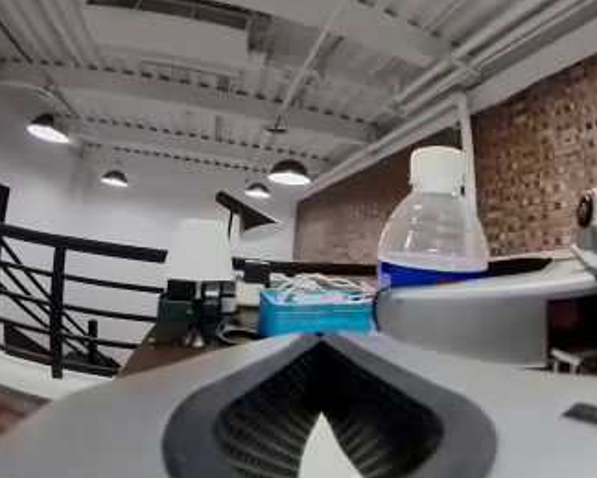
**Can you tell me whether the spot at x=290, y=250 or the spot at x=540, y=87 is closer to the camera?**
the spot at x=540, y=87

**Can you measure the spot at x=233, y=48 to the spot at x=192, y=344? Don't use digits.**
two hundred fourteen centimetres

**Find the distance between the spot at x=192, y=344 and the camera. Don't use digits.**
seventy-five centimetres

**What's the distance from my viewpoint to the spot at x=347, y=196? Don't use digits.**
four hundred eleven centimetres

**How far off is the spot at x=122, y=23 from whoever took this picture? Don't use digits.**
one hundred fifty-three centimetres

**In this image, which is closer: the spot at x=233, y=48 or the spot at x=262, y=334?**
the spot at x=262, y=334

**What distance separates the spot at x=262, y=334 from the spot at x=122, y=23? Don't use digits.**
two hundred thirty-seven centimetres

